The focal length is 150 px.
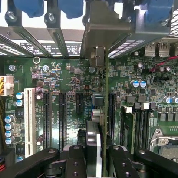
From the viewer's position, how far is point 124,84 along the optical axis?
7.59 inches

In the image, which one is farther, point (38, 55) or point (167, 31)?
point (38, 55)

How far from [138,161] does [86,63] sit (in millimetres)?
127

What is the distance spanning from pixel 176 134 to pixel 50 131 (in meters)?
0.173

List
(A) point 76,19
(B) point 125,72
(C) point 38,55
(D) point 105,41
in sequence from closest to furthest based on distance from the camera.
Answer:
1. (A) point 76,19
2. (D) point 105,41
3. (C) point 38,55
4. (B) point 125,72

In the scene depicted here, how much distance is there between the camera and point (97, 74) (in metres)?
0.190

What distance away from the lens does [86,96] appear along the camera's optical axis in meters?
0.190

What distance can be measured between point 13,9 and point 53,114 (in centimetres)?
13.7

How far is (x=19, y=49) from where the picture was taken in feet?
0.454

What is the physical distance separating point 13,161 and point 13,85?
9.6 centimetres

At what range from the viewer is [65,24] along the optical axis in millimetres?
78

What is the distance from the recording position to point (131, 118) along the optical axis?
16.9 centimetres

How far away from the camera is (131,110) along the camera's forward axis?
17.6cm

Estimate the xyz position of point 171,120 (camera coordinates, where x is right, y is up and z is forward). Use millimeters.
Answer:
(110, -42, 195)

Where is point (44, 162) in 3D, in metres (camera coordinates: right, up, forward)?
(-0.028, -0.045, 0.088)

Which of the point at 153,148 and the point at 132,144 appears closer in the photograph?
the point at 132,144

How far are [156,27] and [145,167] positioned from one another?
8.5 cm

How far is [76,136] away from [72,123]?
0.060ft

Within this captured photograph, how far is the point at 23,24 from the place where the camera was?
0.253 ft

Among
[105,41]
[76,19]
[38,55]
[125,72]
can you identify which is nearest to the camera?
[76,19]

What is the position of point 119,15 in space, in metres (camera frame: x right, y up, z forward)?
(0.016, 0.039, 0.079)

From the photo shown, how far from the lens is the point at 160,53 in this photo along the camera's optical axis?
17.8 centimetres
